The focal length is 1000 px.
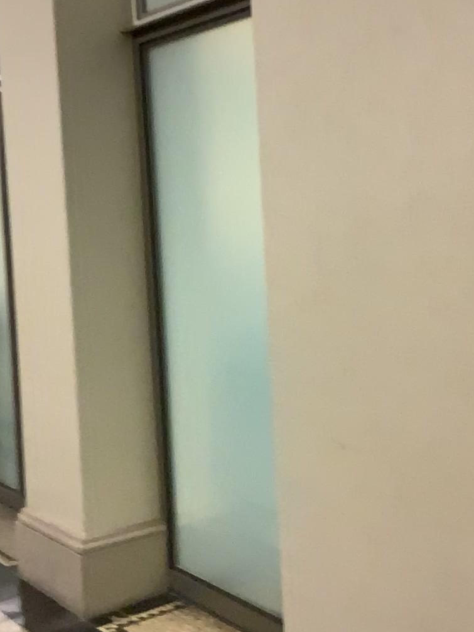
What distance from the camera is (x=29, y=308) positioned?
4.07 metres

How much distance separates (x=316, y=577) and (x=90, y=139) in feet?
6.28

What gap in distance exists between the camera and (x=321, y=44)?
2.45 metres

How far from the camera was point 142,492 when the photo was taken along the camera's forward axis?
397 centimetres

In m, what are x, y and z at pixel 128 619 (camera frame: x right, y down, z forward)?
(-0.40, 1.11, 3.78)

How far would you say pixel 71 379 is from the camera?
384 cm

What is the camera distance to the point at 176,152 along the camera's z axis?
3977 mm

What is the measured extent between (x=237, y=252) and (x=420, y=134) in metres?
1.36

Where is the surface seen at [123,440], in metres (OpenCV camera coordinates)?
(-0.44, 0.48, 3.91)

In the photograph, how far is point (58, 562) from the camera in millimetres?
3948

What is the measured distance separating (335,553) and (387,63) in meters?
1.25

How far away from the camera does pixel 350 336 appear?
8.18ft

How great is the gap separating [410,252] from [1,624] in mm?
2310

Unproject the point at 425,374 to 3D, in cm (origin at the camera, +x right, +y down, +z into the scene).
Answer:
(43, 13, 229)

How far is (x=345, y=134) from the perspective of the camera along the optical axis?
242 cm

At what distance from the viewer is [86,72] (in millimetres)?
3795
